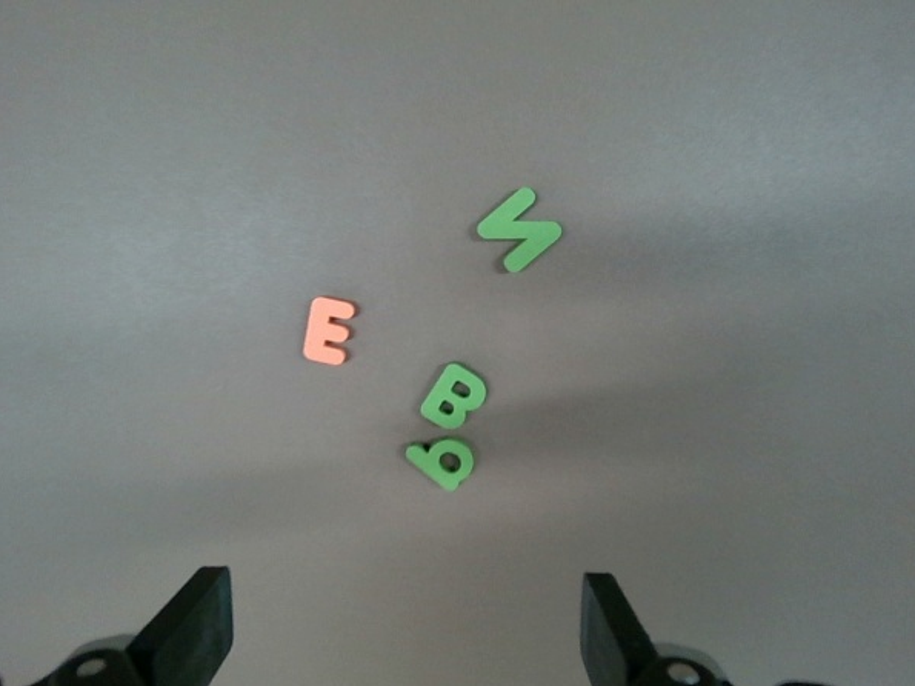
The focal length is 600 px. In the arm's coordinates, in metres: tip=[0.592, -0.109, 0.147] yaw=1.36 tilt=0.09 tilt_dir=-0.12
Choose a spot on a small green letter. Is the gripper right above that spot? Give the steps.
Small green letter: pixel (445, 460)
Spot straight below the gripper: (422, 448)
Error right in the picture ≈ 0.012 m
Error up in the picture ≈ -0.009 m
Picture right, in the arm's axes = (cos(yaw), sin(yaw)) = (cos(1.36), sin(1.36)) = (0.209, 0.978)
Picture up, in the arm's axes = (-sin(yaw), cos(yaw)) = (-0.978, 0.209)
Move = error right × picture right + error up × picture up = 0.012 × (0.209, 0.978) + (-0.009) × (-0.978, 0.209) = (0.011, 0.010) m
Goal = tip + move = (0.592, -0.109) + (0.011, 0.010) = (0.603, -0.099) m
Distance to move = √(0.011² + 0.010²) = 0.015 m
Lined up (within 0.02 m)? 0.015 < 0.02, so yes
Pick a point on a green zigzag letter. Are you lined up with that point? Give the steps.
Green zigzag letter: pixel (503, 226)
Spot straight below the gripper: (422, 448)
Error right in the picture ≈ 0.042 m
Error up in the picture ≈ 0.109 m
Picture right, in the arm's axes = (cos(yaw), sin(yaw)) = (cos(1.36), sin(1.36)) = (0.209, 0.978)
Picture up, in the arm's axes = (-sin(yaw), cos(yaw)) = (-0.978, 0.209)
Move = error right × picture right + error up × picture up = 0.042 × (0.209, 0.978) + 0.109 × (-0.978, 0.209) = (-0.098, 0.064) m
Goal = tip + move = (0.592, -0.109) + (-0.098, 0.064) = (0.494, -0.045) m
Distance to move = √((-0.098)² + 0.064²) = 0.117 m
Lined up (within 0.02 m)? 0.117 ≥ 0.02, so no
